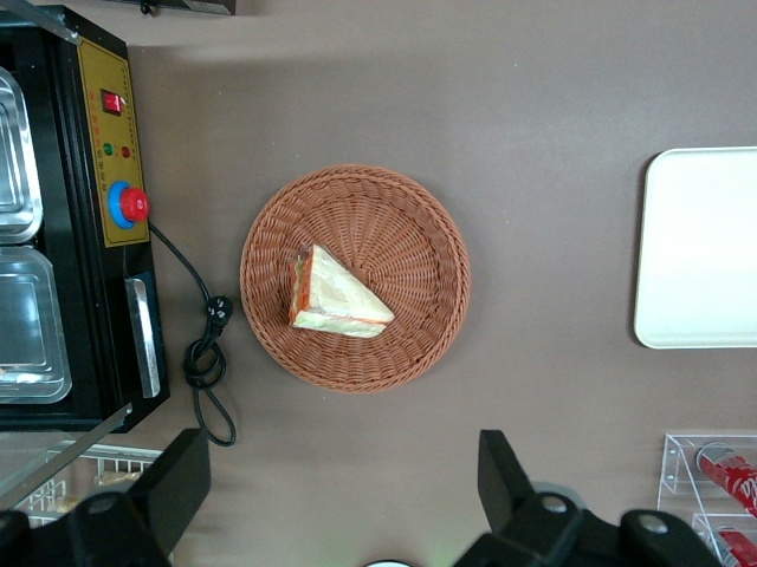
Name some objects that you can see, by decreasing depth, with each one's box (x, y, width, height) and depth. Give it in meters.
white wire basket: [15, 441, 147, 87], 0.703 m
clear acrylic rack: [658, 434, 99, 128], 0.673 m
black power cord: [149, 222, 88, 225], 0.623 m
red soda can: [697, 442, 60, 75], 0.620 m
white tray: [635, 148, 122, 200], 0.612 m
wicker basket: [240, 165, 231, 227], 0.602 m
clear plastic container: [0, 246, 71, 158], 0.556 m
sandwich: [290, 245, 104, 93], 0.532 m
black oven: [0, 7, 169, 424], 0.532 m

